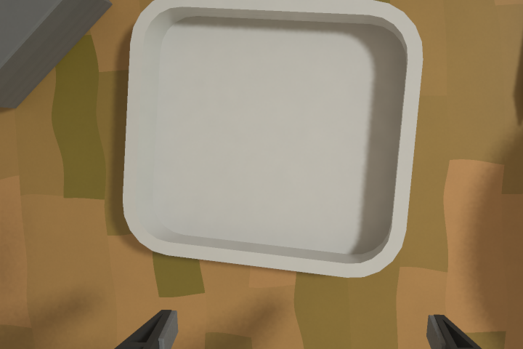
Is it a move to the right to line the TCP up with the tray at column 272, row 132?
nope
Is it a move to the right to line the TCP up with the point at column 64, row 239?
nope
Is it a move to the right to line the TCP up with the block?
nope
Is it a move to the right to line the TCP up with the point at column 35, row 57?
nope
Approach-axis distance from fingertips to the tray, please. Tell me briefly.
9.5 centimeters forward.
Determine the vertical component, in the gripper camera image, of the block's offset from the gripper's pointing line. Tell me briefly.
Target offset 8.2 centimeters up.
